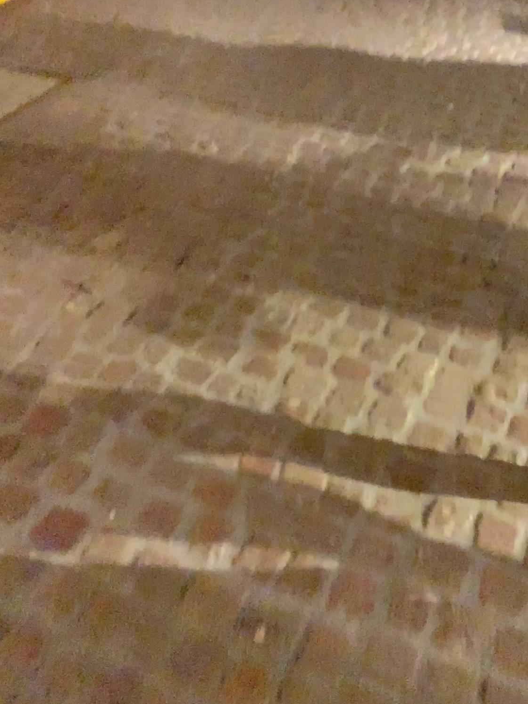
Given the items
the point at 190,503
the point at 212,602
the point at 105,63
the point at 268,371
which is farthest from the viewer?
the point at 105,63

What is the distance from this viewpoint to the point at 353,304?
2.17 metres

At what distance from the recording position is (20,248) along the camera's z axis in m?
2.34

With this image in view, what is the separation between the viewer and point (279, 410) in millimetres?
1822

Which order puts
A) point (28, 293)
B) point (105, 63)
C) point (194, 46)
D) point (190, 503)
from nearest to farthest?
point (190, 503) → point (28, 293) → point (105, 63) → point (194, 46)

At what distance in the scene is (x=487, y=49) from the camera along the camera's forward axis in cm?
402

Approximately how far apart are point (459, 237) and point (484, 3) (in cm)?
310

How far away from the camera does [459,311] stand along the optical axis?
216 centimetres

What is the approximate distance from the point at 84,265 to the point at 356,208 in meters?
0.94

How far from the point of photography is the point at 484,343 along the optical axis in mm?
2047

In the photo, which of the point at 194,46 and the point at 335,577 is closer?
the point at 335,577

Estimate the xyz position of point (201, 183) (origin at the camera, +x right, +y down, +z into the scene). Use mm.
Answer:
(-224, -599, 2688)

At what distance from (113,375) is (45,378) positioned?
16 cm

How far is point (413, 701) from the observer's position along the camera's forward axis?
128cm

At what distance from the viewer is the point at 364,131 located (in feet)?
10.1

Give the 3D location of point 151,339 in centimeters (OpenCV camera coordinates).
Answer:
(-30, -3, 201)

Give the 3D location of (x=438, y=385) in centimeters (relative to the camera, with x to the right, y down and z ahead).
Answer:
(44, 9, 191)

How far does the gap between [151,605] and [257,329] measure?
866mm

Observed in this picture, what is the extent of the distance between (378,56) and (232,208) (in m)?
1.80

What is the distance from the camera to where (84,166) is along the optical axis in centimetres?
278

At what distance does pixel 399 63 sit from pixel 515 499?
279 centimetres

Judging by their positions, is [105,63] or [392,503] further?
[105,63]

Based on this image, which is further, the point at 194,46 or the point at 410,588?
the point at 194,46
